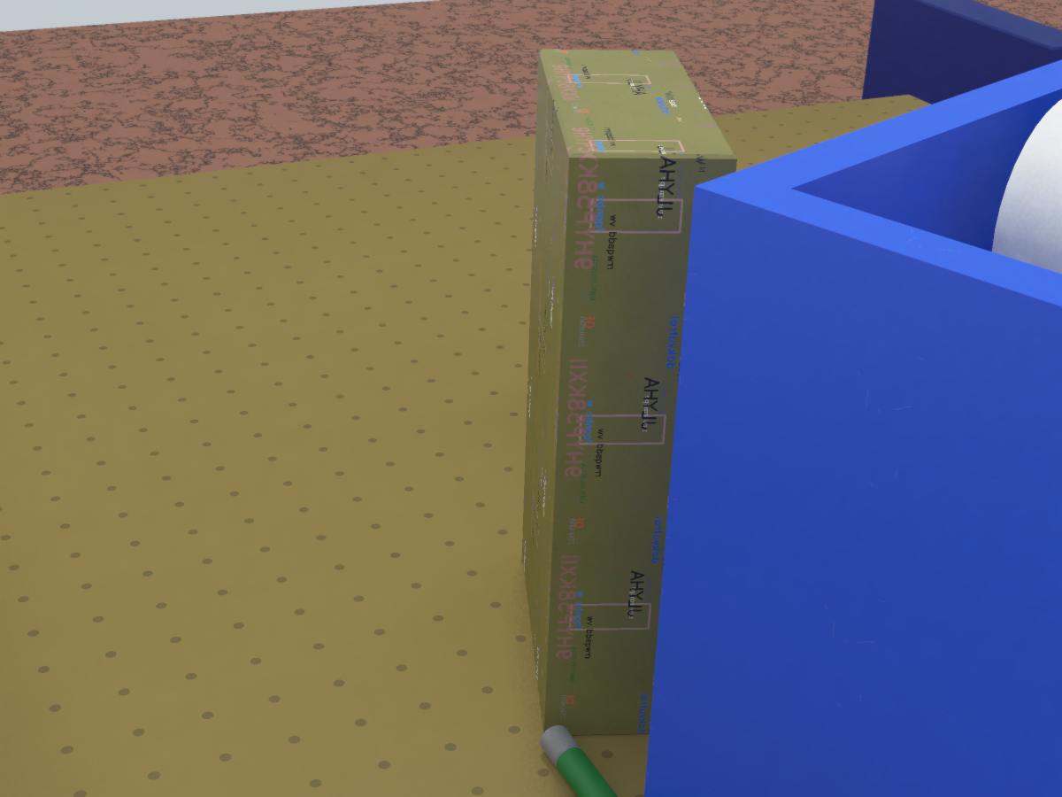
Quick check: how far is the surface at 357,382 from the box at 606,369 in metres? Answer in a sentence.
distance from the surface at 357,382 to the box at 606,369 is roughly 0.253 m
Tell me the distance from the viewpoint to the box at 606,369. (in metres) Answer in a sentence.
By my estimate, the box at 606,369 is 0.374 m from the camera.
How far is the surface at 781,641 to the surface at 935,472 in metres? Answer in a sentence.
In the real scene, the surface at 781,641 and the surface at 935,472 are separated by 0.061 m, point to point.
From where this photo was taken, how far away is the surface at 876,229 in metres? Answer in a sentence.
The camera sees the surface at 876,229 at a depth of 0.295 m.
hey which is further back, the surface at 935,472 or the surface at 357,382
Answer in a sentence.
When the surface at 935,472 and the surface at 357,382 are compared by camera distance, the farther is the surface at 357,382.
